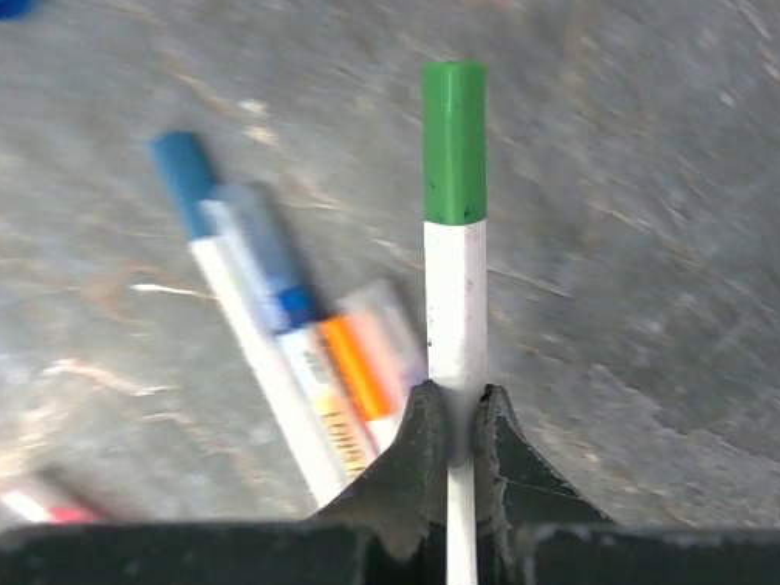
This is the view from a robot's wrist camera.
Operator: how long the green cap @ x=451, y=78 in real life
[cm]
Robot: 2.9 centimeters
Operator: Let's figure out how wide the green cap @ x=451, y=78 is. [cm]
Robot: 1.1 centimeters
Operator: Where along the depth axis is the green cap @ x=451, y=78, counting from the camera? [cm]
Robot: 12.1 centimeters
